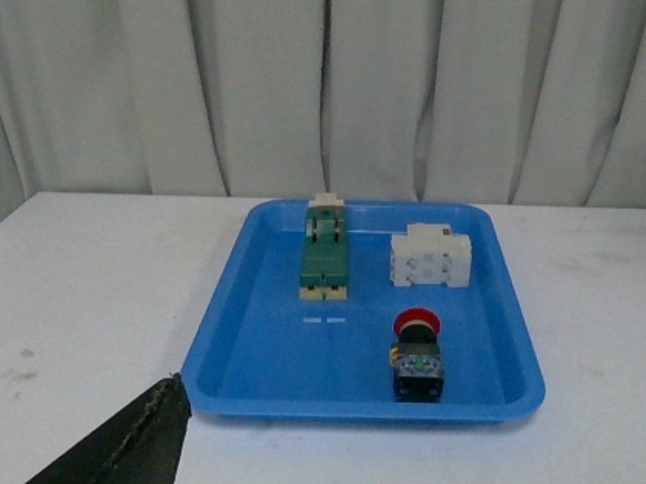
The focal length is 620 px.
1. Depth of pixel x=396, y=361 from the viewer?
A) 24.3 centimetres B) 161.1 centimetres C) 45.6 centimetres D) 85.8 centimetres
C) 45.6 centimetres
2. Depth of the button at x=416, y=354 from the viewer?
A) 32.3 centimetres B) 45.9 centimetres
B) 45.9 centimetres
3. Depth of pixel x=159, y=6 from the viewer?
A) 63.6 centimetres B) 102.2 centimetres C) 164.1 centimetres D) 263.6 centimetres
A) 63.6 centimetres
